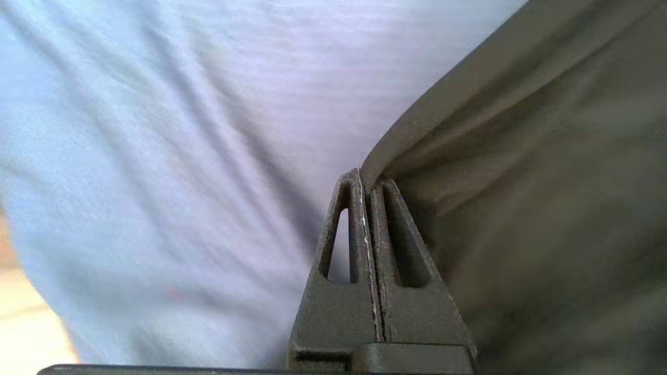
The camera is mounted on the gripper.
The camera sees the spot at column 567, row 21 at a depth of 5 inches.
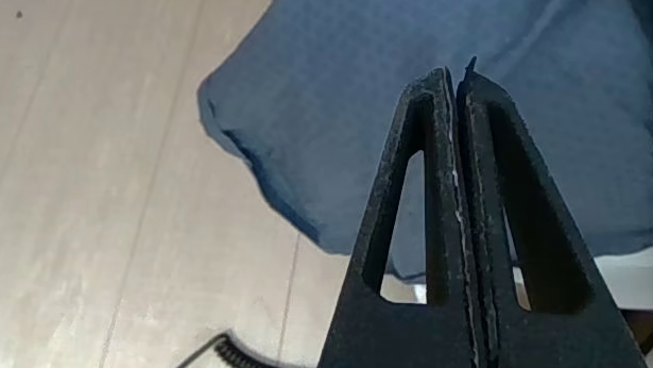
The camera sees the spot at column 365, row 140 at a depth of 14 inches.
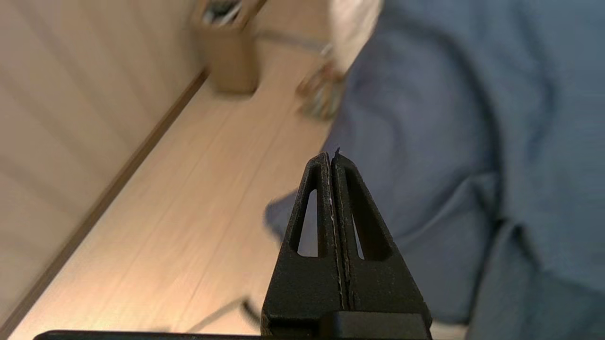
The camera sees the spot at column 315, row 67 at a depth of 57 inches.
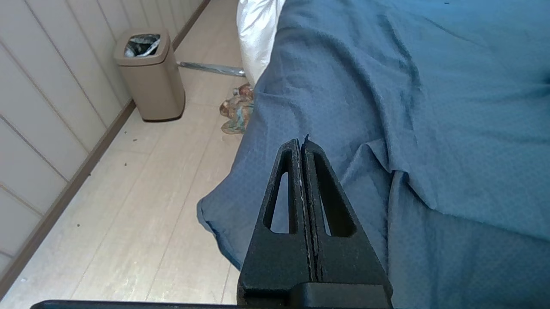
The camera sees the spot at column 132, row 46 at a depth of 44 inches.
